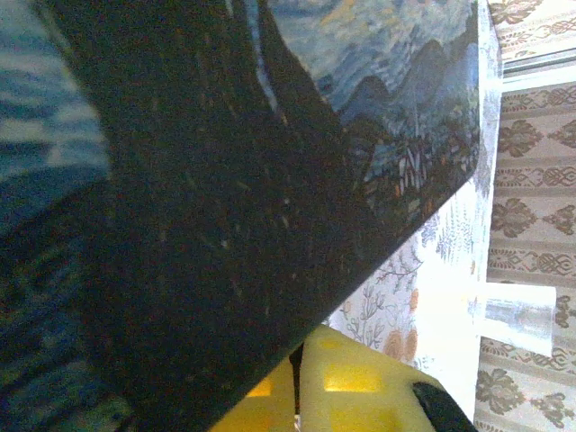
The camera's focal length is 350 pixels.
Prompt: Can you tell if the point at <374, 177> is more than 0.03 m away from the camera? Yes or no?
Response: yes

Prompt: Can you tell if the point at <102, 112> is more than 0.02 m away from the camera? Yes or no?
Response: yes

Prompt: Can you tell if the point at <547, 85> is more than 1 m away from the camera? Yes or no?
Response: no

Prompt: Can you tell if the point at <301, 129> is more than 0.1 m away from the camera? Yes or no?
Response: no

